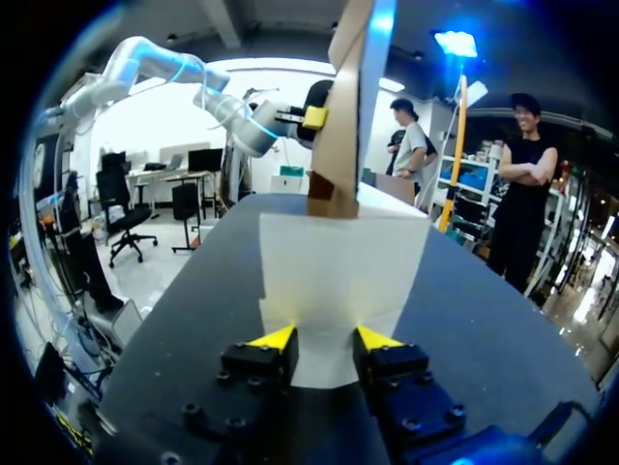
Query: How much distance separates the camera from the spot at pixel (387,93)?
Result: 2688 mm.
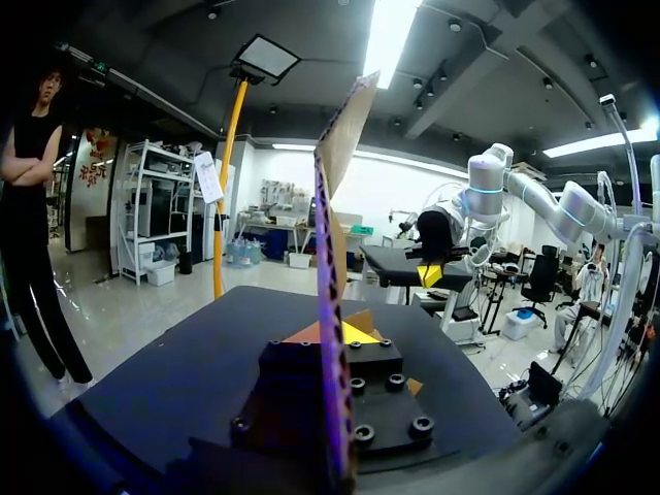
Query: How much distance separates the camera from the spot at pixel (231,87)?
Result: 3007 mm.
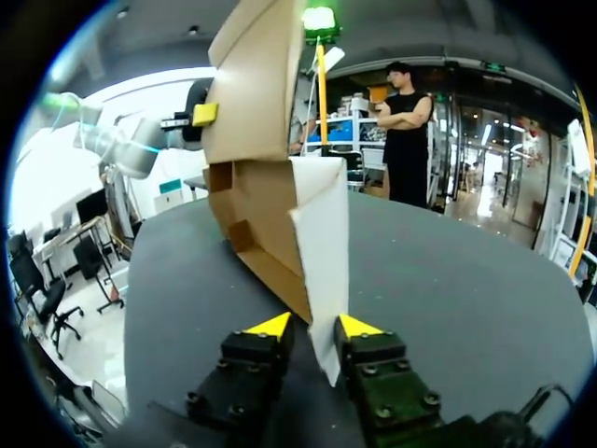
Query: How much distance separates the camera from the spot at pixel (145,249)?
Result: 316 mm.
